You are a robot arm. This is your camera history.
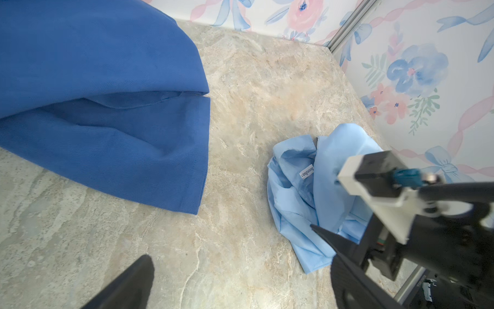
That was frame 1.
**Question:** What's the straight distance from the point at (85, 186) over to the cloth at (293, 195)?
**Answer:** 0.31 m

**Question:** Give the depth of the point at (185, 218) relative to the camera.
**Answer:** 0.27 m

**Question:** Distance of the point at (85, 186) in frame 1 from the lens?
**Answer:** 0.24 m

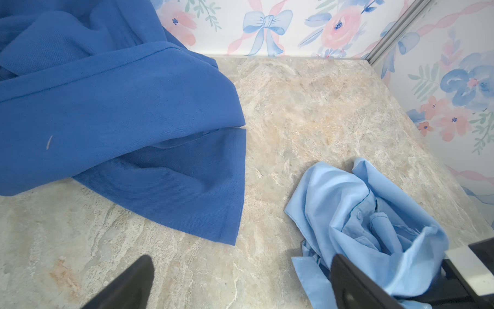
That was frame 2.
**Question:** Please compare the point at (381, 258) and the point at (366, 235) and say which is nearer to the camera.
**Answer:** the point at (381, 258)

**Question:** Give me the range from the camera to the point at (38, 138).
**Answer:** 0.22 m

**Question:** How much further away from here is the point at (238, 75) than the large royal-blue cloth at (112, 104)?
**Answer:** 0.23 m

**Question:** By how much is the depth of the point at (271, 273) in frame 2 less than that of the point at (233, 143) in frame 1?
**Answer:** 0.07 m

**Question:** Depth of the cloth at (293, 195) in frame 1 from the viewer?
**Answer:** 0.32 m

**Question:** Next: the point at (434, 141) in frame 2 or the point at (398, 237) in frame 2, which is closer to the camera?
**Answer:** the point at (398, 237) in frame 2

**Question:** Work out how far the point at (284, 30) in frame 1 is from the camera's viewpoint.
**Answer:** 0.65 m

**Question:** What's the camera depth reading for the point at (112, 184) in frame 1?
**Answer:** 0.24 m

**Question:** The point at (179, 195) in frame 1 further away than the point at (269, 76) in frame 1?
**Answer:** no

